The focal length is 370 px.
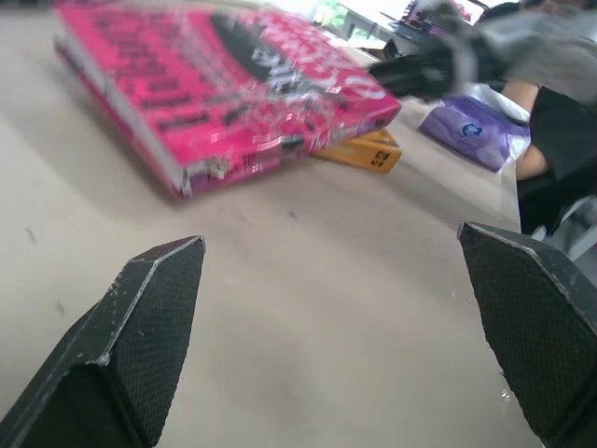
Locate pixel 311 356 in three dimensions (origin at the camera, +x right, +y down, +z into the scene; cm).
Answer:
(0.6, 5.9, 16.6)

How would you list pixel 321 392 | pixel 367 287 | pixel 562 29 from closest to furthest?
pixel 321 392, pixel 367 287, pixel 562 29

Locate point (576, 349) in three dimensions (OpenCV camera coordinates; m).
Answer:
(0.046, 0.021, 0.060)

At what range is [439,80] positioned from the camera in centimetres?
34.5

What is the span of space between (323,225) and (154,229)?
0.108 m

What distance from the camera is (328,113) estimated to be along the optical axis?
0.279 metres

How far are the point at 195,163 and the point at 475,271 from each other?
0.149 meters

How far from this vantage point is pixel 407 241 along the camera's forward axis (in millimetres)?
273

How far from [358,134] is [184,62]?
0.483 ft

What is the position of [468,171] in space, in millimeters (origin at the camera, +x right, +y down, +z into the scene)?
(207, -66, 445)

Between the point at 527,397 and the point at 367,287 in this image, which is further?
the point at 367,287

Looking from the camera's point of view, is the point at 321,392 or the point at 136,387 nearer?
the point at 136,387

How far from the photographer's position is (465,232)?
0.099 meters

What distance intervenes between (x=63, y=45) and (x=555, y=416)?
1.002 feet

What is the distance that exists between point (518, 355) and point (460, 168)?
0.409 metres

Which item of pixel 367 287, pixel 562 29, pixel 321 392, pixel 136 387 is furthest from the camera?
pixel 562 29

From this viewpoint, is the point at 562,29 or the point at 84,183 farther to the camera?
the point at 562,29

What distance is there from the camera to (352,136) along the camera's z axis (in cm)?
30.6

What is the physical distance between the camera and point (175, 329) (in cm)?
7.9

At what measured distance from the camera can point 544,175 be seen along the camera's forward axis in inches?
33.22

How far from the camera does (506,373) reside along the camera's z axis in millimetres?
79

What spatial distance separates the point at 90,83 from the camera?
227 mm

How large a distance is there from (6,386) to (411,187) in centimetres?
31.9
